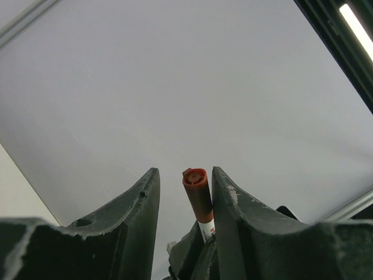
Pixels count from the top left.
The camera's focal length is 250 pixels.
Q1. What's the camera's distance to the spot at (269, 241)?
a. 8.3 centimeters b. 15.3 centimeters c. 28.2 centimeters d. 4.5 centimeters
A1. d

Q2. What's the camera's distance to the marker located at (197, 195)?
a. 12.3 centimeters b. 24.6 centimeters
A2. a

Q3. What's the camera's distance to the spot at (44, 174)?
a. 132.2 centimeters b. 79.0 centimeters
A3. b

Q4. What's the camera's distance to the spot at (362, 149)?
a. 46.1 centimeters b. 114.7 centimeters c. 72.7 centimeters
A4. c

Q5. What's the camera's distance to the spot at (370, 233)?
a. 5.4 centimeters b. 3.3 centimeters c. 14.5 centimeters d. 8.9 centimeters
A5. b

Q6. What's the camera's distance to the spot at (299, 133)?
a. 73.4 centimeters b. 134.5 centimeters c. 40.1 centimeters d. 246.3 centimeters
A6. a

